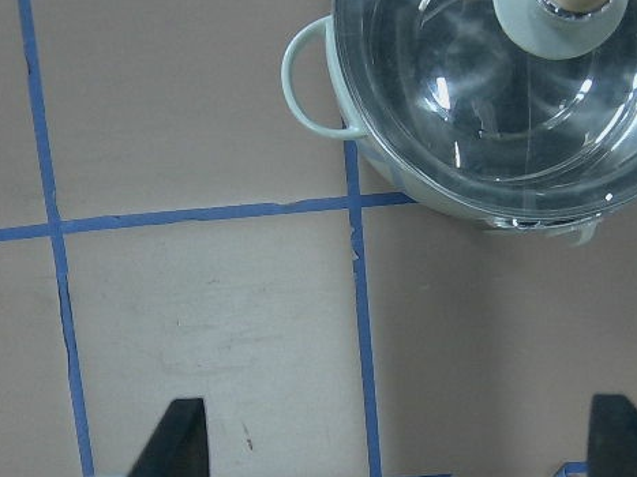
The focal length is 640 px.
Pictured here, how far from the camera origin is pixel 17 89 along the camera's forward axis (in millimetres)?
510

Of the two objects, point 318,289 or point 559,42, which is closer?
point 559,42

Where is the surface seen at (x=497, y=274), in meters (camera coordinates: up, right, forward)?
(-0.029, 0.143, 0.504)

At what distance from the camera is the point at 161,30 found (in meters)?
0.50

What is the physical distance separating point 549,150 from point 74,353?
40.1 centimetres

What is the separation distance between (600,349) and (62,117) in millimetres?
466

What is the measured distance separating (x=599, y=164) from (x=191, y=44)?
31.1cm

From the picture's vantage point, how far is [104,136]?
510mm

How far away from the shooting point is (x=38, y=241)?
1.705 ft

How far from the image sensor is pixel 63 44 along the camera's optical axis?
50.5cm

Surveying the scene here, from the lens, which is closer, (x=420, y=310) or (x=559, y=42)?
(x=559, y=42)

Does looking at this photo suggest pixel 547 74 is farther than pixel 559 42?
Yes

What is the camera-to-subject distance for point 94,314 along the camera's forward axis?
0.52 metres

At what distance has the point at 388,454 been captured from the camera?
0.52 m

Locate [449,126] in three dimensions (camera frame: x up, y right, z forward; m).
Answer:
(0.080, 0.093, 0.453)

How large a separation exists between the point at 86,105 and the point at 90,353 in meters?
0.20

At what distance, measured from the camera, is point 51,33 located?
50.5 centimetres

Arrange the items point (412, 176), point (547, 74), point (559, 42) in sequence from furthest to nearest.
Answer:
point (547, 74)
point (412, 176)
point (559, 42)

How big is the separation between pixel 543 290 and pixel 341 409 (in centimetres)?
19.0

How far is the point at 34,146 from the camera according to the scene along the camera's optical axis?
513 millimetres

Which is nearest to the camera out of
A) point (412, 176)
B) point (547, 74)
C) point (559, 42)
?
point (559, 42)

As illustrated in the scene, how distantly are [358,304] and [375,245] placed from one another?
50mm

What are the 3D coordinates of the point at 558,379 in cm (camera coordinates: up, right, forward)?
(-11.5, 19.6, 50.8)
